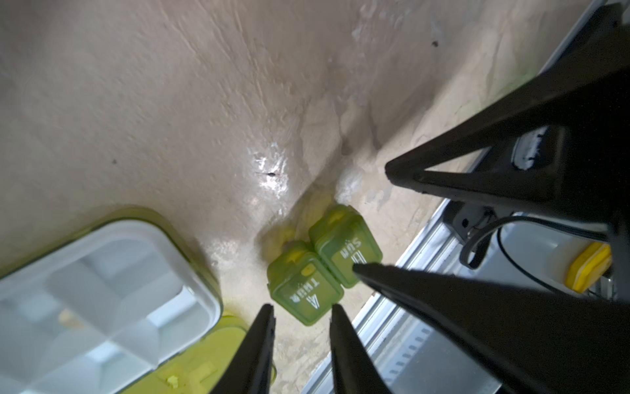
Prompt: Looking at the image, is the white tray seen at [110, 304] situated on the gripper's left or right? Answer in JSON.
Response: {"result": "left"}

